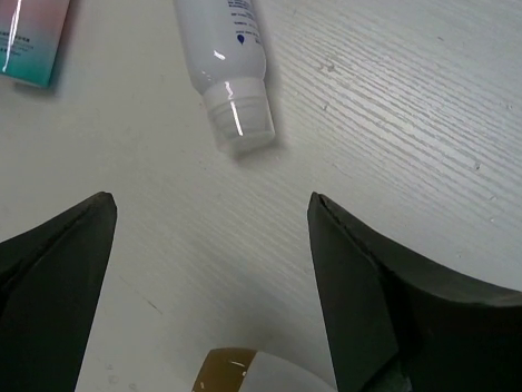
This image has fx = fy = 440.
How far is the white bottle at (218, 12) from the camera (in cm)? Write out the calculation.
True span ≈ 4.0 cm
Edge pixels: (180, 21), (251, 6)
Span in pixels = √((251 - 180)² + (21 - 6)²) = 73 px
Distance = focal length × true span / span in pixels = 440 × 4.0 / 73 = 24.1 cm
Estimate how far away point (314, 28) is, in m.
0.25
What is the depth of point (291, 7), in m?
0.26
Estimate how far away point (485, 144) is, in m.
0.21
